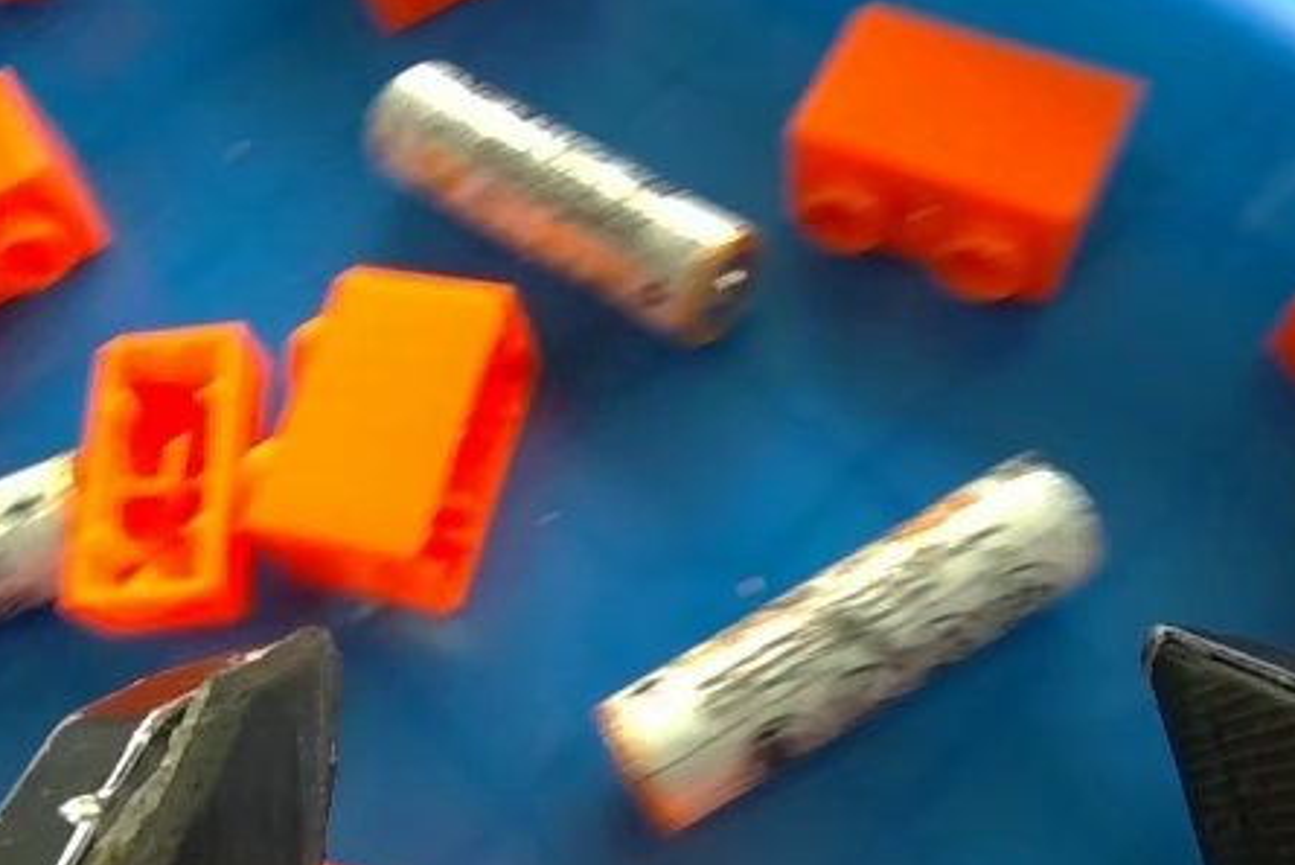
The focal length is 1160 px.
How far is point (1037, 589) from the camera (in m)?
0.109
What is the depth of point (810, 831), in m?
0.114
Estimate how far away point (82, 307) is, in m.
0.149
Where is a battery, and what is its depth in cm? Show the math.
Location: (522, 179)
Opposite edges: (374, 105), (746, 299)
Size in the image = √((746 - 374)² + (299 - 105)²) = 420 px
Physical size ≈ 5.0 cm
Depth = focal length × physical size / size in the image = 1160 × 5.0 / 420 = 13.8 cm
